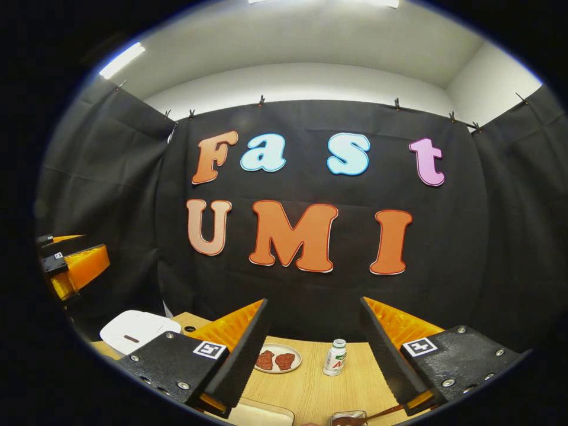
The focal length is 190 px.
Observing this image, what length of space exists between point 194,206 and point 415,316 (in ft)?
3.961

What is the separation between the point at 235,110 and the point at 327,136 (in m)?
0.570

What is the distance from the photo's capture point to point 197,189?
89.3 centimetres

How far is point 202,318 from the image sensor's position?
32.42 inches

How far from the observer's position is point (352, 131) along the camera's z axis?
2.472 ft

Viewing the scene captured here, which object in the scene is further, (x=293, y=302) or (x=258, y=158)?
(x=258, y=158)

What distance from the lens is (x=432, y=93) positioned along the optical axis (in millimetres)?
725

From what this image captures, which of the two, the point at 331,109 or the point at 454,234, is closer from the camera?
the point at 454,234

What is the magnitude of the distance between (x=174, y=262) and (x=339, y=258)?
33.06 inches

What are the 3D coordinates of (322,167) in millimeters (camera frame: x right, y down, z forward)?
(158, -218, 760)

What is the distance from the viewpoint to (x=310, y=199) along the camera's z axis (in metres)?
0.755

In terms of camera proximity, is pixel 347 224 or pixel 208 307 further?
pixel 208 307

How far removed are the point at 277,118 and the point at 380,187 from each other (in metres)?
0.619

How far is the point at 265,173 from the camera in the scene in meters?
0.815

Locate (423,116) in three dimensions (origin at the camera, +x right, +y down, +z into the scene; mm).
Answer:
(718, -610, 684)

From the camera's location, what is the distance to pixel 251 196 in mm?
816

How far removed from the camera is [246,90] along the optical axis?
974 millimetres

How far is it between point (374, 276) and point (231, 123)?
1087 mm

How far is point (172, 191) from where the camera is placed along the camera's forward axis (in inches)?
34.59

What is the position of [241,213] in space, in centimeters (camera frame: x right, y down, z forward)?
(-18.9, 0.1, 81.9)

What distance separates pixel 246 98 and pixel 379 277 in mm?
1304
